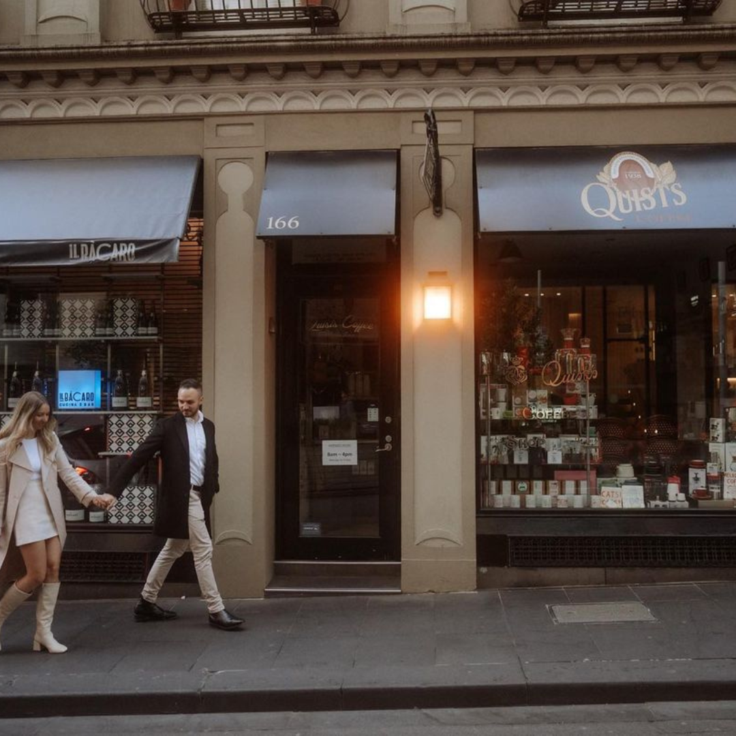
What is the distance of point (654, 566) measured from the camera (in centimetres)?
773

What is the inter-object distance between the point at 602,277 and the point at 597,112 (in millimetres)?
1683

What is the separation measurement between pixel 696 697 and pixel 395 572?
342 cm

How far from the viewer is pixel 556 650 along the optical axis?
6.02 metres

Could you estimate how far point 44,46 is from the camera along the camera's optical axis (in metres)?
8.08

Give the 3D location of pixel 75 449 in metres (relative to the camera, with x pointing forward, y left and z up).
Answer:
(8.42, 3.08, -0.86)

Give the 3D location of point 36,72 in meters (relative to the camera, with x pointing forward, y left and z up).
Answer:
(8.12, 3.37, 3.00)

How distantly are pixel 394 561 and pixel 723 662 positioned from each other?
3405 millimetres

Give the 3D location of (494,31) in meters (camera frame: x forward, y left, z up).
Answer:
(7.71, -1.22, 3.25)

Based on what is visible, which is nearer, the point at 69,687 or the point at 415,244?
the point at 69,687

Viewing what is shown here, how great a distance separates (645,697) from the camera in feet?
17.6

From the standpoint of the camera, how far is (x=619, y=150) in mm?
7840

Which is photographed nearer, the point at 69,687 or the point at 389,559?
the point at 69,687

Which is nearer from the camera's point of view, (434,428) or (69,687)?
(69,687)

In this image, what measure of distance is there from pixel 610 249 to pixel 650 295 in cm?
72

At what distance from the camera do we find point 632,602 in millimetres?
7184

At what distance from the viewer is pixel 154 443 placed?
6812 mm

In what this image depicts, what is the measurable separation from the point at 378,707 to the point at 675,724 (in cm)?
189

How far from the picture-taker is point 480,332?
8.24 metres

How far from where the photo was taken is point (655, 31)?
7.62 meters

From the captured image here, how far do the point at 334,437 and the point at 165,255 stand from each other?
2545 mm
